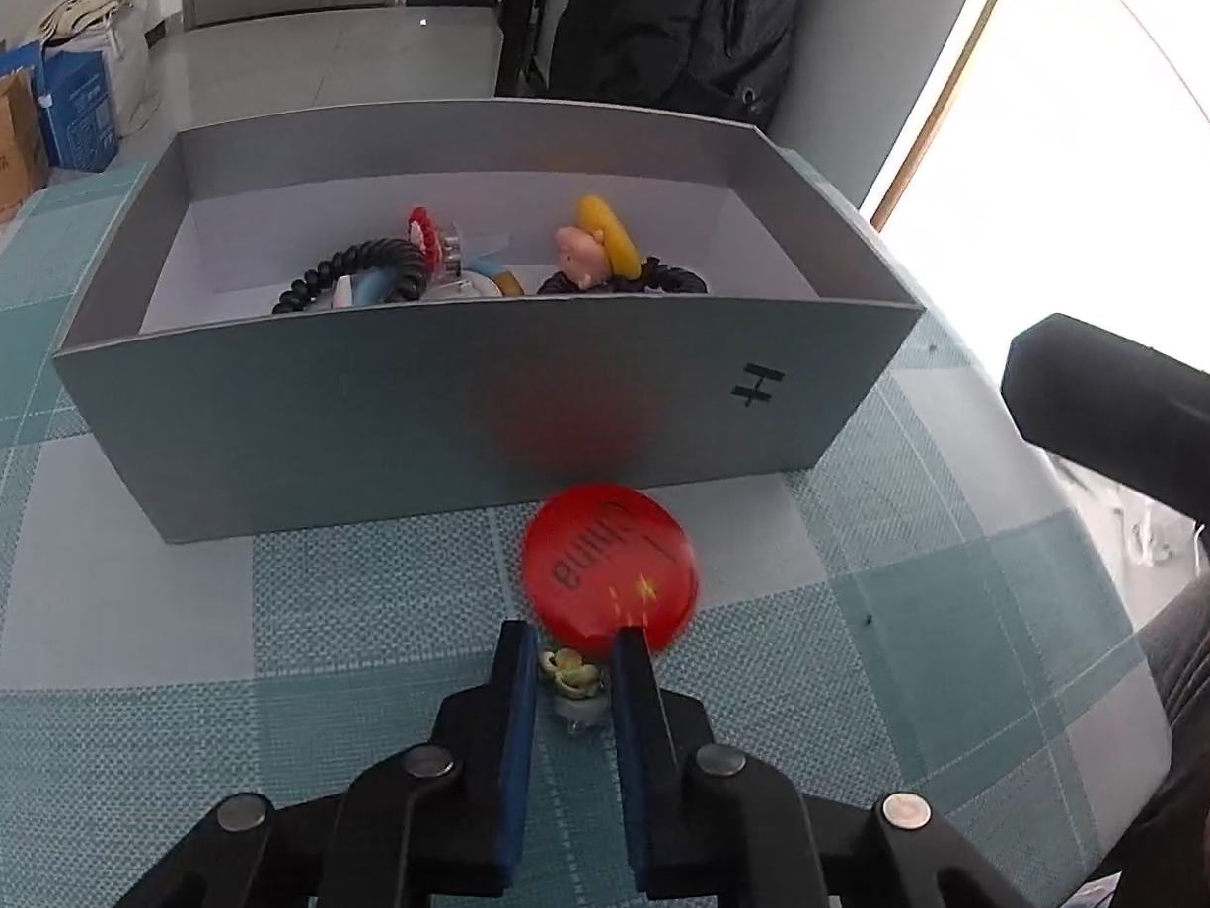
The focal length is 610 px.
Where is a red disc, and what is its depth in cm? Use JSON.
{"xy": [610, 561], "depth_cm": 12.9}
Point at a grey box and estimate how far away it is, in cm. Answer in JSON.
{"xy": [237, 417], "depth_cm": 9.7}
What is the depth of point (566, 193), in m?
0.176
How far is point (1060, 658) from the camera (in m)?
0.148
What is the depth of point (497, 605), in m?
0.132
